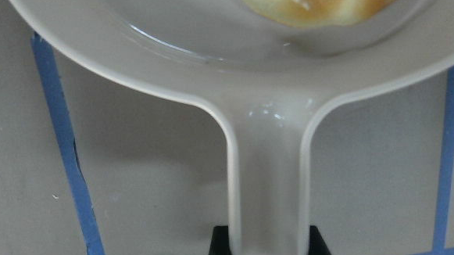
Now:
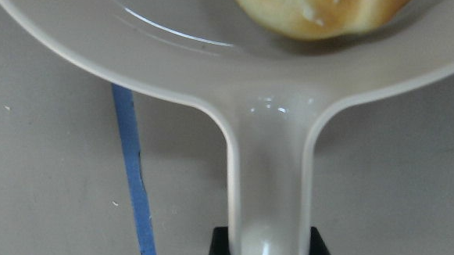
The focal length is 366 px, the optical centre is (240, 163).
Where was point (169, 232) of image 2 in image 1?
[113, 221]
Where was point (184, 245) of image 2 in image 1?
[129, 232]
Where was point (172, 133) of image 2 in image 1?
[104, 119]
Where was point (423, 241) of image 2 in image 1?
[351, 200]
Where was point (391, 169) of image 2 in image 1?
hidden
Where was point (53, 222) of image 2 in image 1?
out of view
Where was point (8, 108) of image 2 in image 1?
out of view
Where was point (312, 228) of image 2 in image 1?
on the gripper
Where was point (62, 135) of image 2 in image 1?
out of view
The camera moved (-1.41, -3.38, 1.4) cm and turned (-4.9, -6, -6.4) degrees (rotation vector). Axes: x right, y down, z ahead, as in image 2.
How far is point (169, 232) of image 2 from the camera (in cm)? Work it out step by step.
Same point in image 1: (113, 221)
Lens distortion: small
Corrected for the turn = (113, 221) rotated by (4.9, 6, 6.4) degrees = (152, 176)
Parallax in y = 176 − 232 = -56 px
Pixels from centre = 176 − 163 = 13 px
Depth = (focal length × move down − pixels from centre × move ahead) ÷ parallax = (366 × (-3.38) − 13 × 1.4) ÷ (-56) = (-1237.08 − 18.2) ÷ (-56) = -1255.28 ÷ (-56) = 22.4 cm
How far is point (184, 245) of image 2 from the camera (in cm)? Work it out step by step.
Same point in image 1: (129, 232)
Lens distortion: small
Corrected for the turn = (129, 232) rotated by (4.9, 6, 6.4) degrees = (166, 189)
Parallax in y = 189 − 245 = -56 px
Pixels from centre = 189 − 163 = 26 px
Depth = (focal length × move down − pixels from centre × move ahead) ÷ parallax = (366 × (-3.38) − 26 × 1.4) ÷ (-56) = (-1237.08 − 36.4) ÷ (-56) = -1273.48 ÷ (-56) = 22.7 cm
